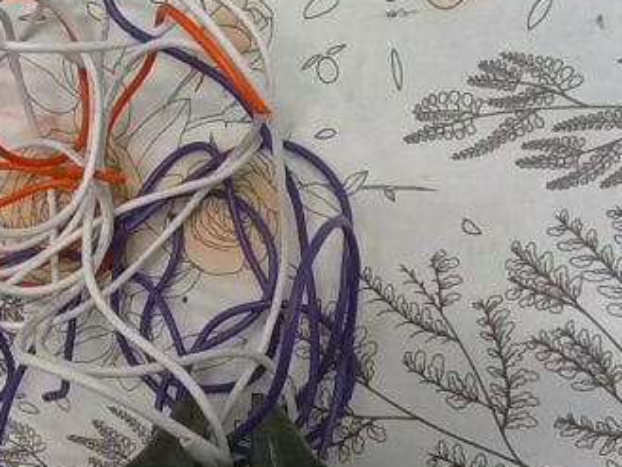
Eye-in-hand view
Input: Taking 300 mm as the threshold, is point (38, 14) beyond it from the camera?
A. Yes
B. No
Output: B.
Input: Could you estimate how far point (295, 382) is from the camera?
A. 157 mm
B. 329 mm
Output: A.
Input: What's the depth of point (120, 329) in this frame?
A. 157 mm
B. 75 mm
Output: A.
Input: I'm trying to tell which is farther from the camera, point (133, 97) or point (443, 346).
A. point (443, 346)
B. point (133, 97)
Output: B.
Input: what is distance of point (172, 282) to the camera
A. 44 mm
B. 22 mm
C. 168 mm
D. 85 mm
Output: C.
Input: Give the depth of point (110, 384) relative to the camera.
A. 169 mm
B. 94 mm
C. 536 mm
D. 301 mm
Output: A.
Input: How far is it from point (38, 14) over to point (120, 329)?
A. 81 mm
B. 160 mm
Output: A.
